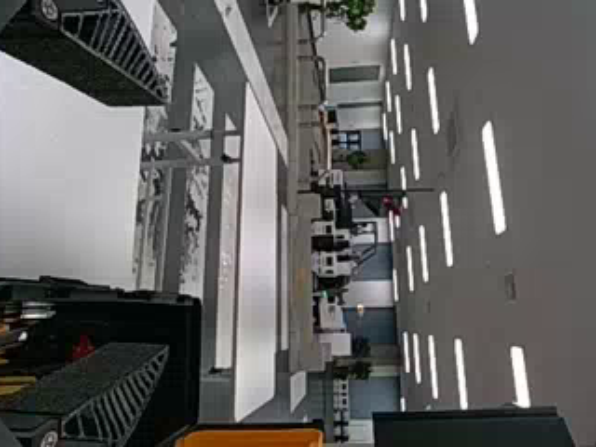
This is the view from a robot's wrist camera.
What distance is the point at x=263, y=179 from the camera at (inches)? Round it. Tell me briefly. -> In this image, the depth of the point at x=263, y=179 is roughly 68 inches.
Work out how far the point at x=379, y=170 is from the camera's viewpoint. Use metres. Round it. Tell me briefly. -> Relative to the camera, the point at x=379, y=170 sits at a depth of 8.66 metres.
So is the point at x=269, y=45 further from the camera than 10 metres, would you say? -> no
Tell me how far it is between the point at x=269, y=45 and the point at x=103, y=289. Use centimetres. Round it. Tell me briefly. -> As the crow flies, the point at x=269, y=45 to the point at x=103, y=289 is 583 centimetres.
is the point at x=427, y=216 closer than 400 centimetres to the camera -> no
